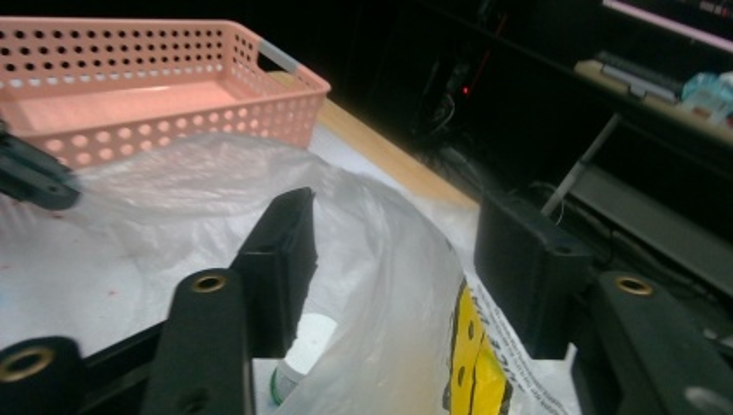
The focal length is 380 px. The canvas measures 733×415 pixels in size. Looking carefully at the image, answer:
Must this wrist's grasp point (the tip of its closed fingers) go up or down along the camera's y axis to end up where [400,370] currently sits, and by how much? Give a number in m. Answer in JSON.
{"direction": "down", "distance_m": 0.112}

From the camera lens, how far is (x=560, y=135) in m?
1.554

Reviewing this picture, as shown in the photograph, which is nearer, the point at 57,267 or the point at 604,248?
the point at 57,267

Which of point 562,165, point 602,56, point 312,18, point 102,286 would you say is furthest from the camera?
point 562,165

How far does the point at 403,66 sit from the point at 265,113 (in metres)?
1.231

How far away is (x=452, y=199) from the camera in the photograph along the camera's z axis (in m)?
0.497

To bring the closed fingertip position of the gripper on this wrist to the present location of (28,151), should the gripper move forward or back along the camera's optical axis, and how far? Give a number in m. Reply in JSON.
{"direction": "forward", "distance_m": 0.085}

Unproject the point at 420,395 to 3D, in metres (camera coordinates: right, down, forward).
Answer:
(0.039, 0.131, 0.261)

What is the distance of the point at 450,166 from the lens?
1.926 metres

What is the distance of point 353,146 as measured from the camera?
1.743 feet

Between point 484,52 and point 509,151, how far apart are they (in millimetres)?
516

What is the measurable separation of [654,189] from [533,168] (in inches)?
17.97

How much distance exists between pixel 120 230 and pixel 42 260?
0.051 meters

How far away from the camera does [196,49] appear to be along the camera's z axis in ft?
1.622

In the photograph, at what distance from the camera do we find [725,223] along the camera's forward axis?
1277 millimetres

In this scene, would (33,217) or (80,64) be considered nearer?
(33,217)

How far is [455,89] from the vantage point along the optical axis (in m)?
1.922

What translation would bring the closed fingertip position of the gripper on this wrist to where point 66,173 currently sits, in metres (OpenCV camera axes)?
(-0.174, -0.025, 0.093)

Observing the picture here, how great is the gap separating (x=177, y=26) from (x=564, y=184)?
1483mm

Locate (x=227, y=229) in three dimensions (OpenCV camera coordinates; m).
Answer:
(-0.115, 0.018, 0.313)

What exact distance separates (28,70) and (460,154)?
6.144 ft

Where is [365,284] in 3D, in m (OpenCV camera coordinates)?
(0.000, 0.065, 0.315)

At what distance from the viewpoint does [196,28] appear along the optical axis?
1.569 ft

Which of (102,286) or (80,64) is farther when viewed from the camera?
(80,64)

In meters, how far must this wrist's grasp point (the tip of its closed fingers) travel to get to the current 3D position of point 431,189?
0.401

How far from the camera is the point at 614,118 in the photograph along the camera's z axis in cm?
133.5

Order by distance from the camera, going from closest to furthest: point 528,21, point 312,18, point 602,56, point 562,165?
point 602,56
point 312,18
point 562,165
point 528,21
